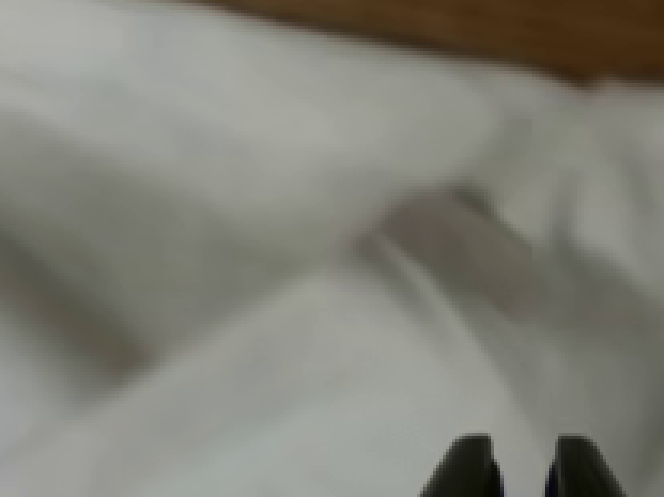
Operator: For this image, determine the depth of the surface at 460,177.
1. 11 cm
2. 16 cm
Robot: 2
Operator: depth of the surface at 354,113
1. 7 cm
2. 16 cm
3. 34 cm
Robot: 2
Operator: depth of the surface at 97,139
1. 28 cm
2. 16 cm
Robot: 2
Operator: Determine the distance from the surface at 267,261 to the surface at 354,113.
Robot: 3 cm
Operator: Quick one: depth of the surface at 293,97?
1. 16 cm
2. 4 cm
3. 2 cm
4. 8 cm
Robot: 1
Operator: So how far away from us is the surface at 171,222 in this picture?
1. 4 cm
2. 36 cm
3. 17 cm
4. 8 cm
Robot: 3
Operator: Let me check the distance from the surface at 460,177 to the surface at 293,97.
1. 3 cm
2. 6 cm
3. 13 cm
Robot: 1
